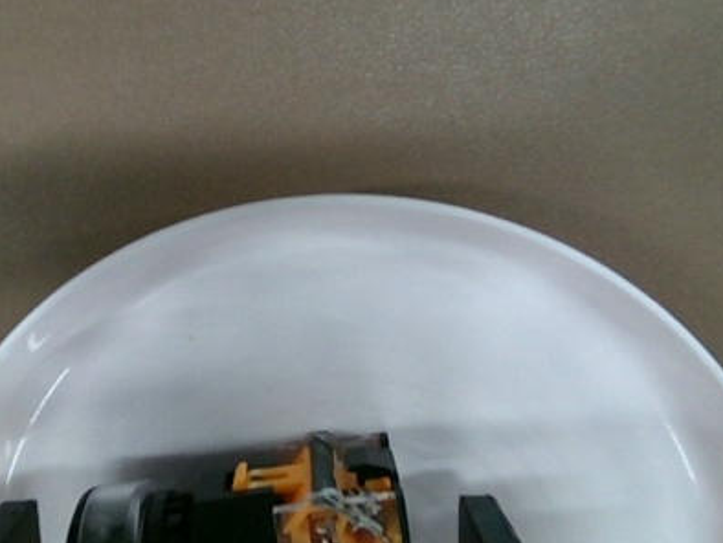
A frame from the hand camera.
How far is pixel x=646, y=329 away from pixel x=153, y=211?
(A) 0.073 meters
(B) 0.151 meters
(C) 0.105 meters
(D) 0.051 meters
C
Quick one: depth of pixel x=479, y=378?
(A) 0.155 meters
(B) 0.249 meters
A
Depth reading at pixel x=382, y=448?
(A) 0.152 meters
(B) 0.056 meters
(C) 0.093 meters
A
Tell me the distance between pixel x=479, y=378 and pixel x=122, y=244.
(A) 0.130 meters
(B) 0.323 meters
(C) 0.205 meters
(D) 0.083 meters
D
